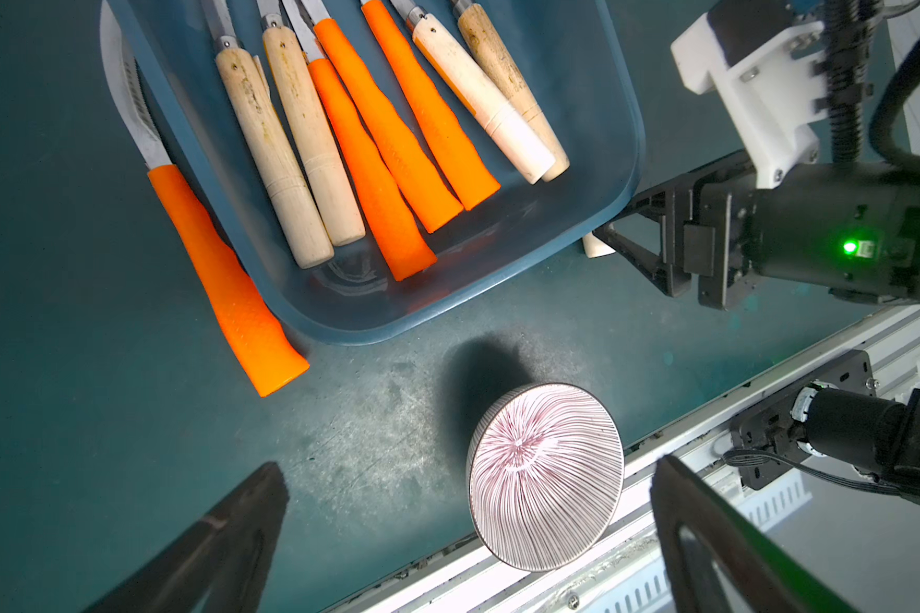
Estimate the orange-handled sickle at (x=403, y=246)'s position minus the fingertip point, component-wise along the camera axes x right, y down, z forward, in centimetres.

(-3.6, -8.0, 14.1)

